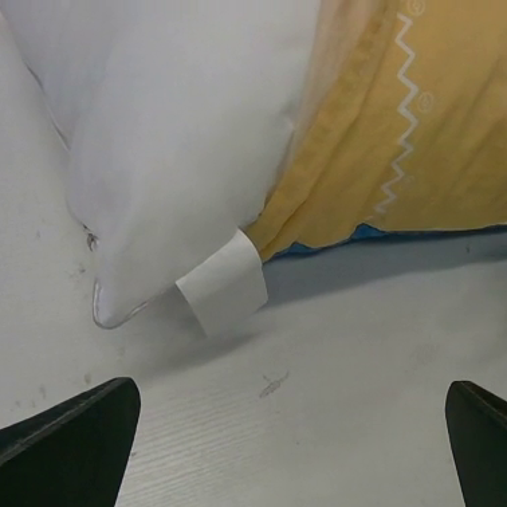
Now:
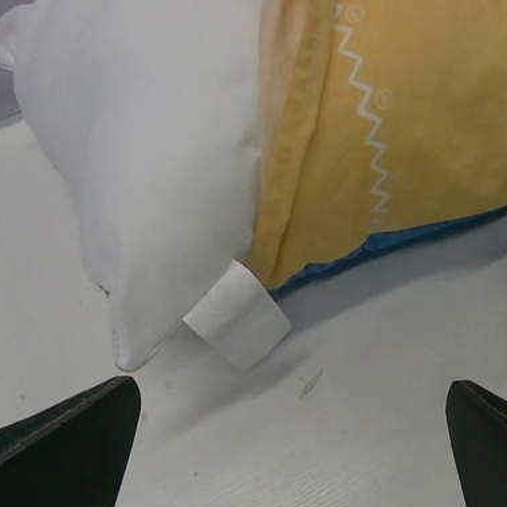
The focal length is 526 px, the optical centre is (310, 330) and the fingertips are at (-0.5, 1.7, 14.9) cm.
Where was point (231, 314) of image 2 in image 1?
[222, 284]
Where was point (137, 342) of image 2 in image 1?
[122, 299]
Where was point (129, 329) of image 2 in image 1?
[117, 283]
